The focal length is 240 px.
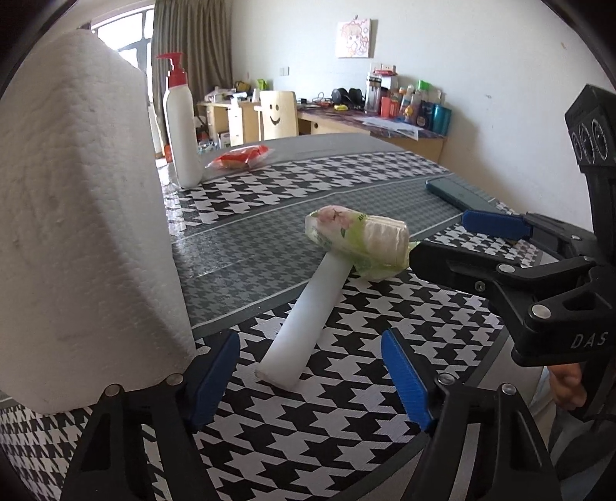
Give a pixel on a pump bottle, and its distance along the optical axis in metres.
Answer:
(183,127), 0.227 metres

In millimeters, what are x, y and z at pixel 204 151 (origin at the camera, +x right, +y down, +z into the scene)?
(-1055, -1171, 1995)

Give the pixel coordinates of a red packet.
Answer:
[241,156]

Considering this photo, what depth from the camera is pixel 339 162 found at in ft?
1.200

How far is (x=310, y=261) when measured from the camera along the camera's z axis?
189 millimetres

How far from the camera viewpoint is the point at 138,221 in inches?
3.03

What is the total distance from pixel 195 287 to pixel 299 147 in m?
0.365

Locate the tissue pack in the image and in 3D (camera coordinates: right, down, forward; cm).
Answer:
[360, 241], at (3.4, -1.8, 15.7)

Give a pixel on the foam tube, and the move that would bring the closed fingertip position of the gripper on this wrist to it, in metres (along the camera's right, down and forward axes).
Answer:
[304,316], offset (-0.003, -0.006, 0.009)

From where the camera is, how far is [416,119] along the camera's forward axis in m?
0.893

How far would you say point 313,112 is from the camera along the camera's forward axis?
0.875m

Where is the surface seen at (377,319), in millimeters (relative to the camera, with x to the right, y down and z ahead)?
(45, 34, 151)

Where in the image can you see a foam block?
[81, 216]

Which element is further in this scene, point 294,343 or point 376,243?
point 376,243

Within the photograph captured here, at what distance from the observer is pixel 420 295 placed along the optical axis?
0.167 metres

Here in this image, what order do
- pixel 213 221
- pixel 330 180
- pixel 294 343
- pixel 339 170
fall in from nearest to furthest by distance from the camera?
1. pixel 294 343
2. pixel 213 221
3. pixel 330 180
4. pixel 339 170

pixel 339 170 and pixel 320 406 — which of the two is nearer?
pixel 320 406

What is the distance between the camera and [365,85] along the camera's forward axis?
1.110 metres

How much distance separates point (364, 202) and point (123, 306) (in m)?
0.253

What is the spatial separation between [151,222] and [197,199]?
0.589ft

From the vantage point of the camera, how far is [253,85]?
7.098 feet

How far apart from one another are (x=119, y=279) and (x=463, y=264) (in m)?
0.132

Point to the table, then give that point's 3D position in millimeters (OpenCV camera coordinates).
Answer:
(308, 443), at (-1, 86, 94)
